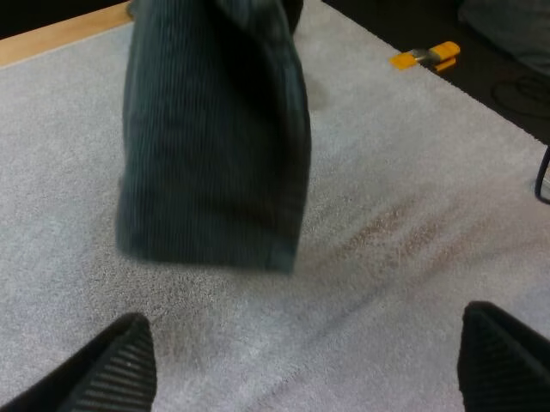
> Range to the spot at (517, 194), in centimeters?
60.4cm
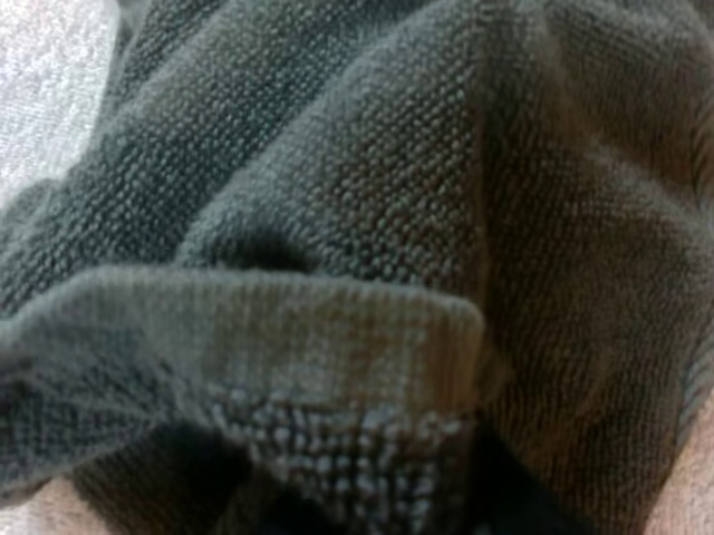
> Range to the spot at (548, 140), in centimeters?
13.4cm
